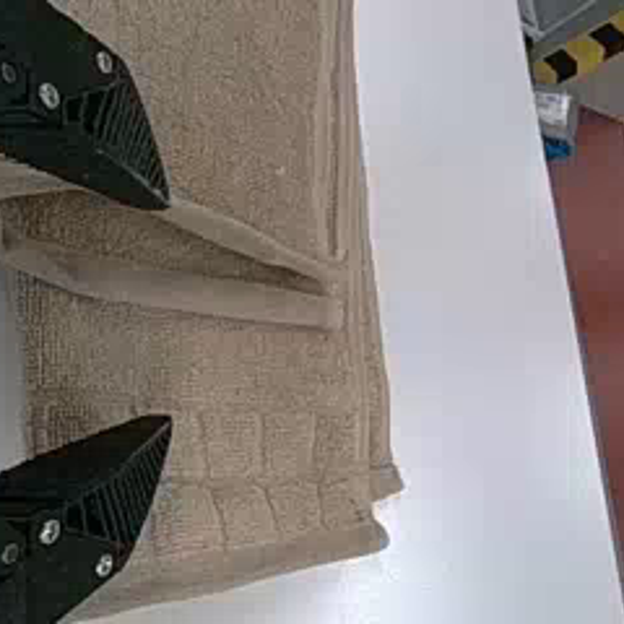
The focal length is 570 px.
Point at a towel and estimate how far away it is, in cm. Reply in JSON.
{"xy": [198, 308], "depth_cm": 24.3}
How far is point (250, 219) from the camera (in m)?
0.265
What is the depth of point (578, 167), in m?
2.399
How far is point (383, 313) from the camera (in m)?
0.332
